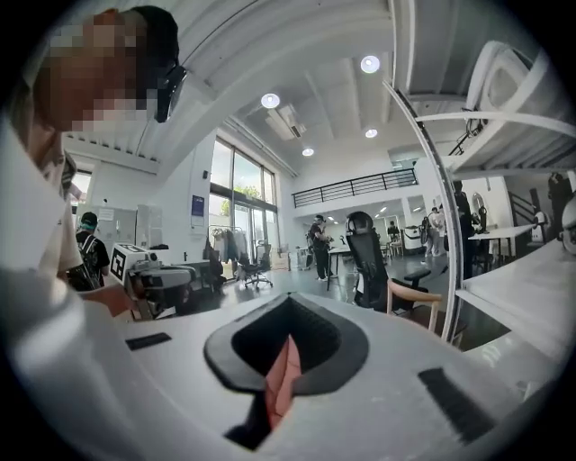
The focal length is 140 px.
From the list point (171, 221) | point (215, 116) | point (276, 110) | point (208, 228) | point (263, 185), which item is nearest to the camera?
point (215, 116)

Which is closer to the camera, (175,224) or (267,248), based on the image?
(175,224)

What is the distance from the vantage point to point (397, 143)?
4.59m

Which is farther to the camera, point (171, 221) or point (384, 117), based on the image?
point (384, 117)

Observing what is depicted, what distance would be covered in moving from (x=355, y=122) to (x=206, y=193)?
6.51m

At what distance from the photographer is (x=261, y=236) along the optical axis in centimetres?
523.8

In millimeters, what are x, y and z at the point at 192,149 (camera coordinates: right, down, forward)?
(-1396, -1106, 1540)

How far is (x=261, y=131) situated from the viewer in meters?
4.52

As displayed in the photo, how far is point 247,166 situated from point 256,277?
4.14 meters

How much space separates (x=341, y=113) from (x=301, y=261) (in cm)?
617.0

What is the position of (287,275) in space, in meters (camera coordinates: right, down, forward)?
(-0.046, 1.514, 3.984)

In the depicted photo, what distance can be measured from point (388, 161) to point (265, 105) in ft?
18.09

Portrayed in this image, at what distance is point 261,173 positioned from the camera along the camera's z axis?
5704mm

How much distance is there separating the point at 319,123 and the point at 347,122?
4.301 ft

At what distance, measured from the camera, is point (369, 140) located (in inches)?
205.49

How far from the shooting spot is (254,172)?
530.9 centimetres

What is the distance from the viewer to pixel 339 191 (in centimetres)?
614.0

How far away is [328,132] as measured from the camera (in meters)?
5.30

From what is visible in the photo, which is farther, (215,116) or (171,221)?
(171,221)

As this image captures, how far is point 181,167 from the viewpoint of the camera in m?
2.36

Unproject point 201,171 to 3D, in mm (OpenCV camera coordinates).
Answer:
(-2147, -1347, 2819)

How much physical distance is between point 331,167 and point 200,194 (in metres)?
5.81

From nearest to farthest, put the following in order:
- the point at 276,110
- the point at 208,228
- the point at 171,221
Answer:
the point at 171,221, the point at 208,228, the point at 276,110
